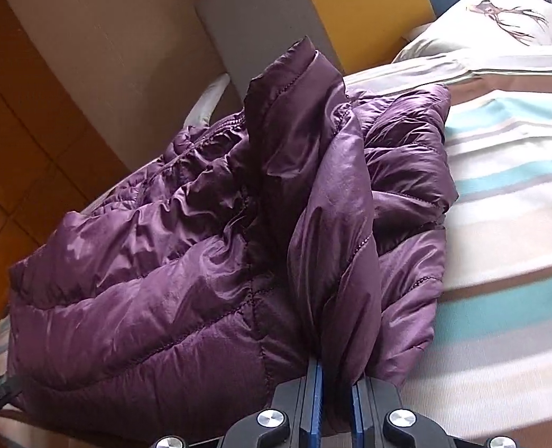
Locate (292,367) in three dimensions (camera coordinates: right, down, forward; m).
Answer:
(0.005, 0.056, 0.120)

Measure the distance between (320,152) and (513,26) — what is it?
76.5cm

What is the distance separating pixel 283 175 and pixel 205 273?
0.197 ft

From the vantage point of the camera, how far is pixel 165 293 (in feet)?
0.512

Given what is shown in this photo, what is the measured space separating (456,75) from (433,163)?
0.244m

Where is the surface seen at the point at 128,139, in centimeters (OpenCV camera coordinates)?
(-83.3, -49.4, 167.0)

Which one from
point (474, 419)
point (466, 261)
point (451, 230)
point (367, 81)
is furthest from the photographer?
point (367, 81)

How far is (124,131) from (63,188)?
1.561ft

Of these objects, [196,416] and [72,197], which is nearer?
[196,416]

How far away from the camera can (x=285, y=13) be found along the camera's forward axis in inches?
37.41

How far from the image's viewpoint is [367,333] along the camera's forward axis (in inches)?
3.90

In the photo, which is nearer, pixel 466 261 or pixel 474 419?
pixel 474 419

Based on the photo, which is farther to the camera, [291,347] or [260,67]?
[260,67]

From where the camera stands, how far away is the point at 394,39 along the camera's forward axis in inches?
36.67

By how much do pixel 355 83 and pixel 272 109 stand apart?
12.61 inches

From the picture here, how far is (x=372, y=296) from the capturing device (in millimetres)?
103

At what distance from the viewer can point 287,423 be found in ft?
0.233

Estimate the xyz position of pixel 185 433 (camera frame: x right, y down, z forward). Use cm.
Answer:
(-4.9, 9.9, 13.3)

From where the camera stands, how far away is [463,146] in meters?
0.233

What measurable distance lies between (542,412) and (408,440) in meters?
0.090

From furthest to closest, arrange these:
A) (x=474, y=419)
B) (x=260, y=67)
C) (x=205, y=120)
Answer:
(x=260, y=67), (x=205, y=120), (x=474, y=419)

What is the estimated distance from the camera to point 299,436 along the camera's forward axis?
70 mm

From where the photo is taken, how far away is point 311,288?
0.367ft
